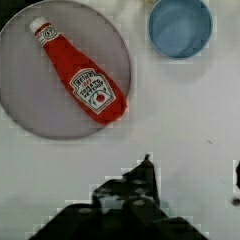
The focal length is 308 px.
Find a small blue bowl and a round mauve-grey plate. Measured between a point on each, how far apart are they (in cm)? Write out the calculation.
Small blue bowl: at (180, 27), depth ≈ 55.4 cm
Round mauve-grey plate: at (21, 94), depth ≈ 54.8 cm
Offset in the image plane ≈ 30.7 cm
Depth offset = 55.4 − 54.8 = 0.6 cm
Total distance = √(offset in the image plane² + depth offset²) = √(30.7² + 0.6²) = 30.7 cm
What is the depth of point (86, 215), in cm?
10.1
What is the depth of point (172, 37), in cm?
55.4
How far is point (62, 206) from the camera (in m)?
0.56
